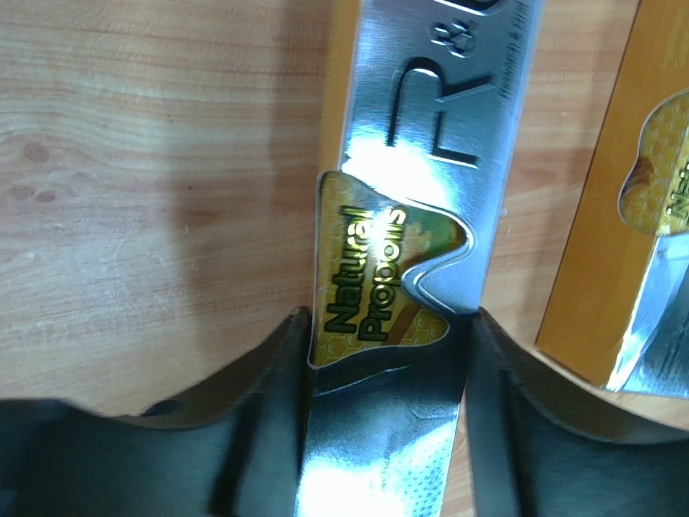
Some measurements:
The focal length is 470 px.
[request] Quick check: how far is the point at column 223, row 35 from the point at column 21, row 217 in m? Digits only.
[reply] 0.073
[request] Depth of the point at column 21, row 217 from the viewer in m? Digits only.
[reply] 0.131
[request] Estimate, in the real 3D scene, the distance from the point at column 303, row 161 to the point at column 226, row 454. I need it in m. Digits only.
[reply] 0.101
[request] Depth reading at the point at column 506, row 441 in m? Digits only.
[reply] 0.087
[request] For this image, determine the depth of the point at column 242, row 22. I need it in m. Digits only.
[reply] 0.136
